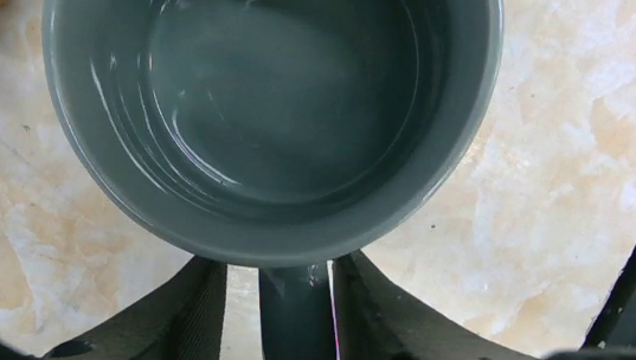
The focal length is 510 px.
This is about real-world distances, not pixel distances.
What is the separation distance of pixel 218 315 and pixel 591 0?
0.171 meters

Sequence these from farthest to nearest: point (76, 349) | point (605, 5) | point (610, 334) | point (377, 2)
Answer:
point (610, 334), point (605, 5), point (377, 2), point (76, 349)

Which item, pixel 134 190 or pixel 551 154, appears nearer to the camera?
pixel 134 190

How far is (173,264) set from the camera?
20.8 cm

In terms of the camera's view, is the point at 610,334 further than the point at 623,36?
Yes

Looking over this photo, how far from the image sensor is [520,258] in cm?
21.1

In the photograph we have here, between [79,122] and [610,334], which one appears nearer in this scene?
[79,122]

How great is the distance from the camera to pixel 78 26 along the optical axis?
0.100 m

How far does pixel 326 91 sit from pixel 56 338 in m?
0.164

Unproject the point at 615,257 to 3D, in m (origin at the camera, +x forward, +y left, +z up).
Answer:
(0.211, -0.118, -0.031)

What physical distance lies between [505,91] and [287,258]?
0.132 meters

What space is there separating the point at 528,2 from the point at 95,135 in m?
0.160

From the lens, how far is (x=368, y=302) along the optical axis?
0.323 feet

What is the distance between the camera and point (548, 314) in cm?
21.6

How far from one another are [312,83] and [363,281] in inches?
2.47

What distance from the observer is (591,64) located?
0.195m

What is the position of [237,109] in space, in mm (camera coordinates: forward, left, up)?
(145, 23, 20)

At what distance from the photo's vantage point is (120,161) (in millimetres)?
104

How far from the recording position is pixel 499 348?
7.9cm

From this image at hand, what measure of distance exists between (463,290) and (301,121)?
0.364 ft

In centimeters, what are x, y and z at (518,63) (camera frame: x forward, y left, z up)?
(19.5, -7.3, 4.3)

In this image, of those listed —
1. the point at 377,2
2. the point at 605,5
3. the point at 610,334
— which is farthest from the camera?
the point at 610,334

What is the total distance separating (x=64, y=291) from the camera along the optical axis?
0.687ft
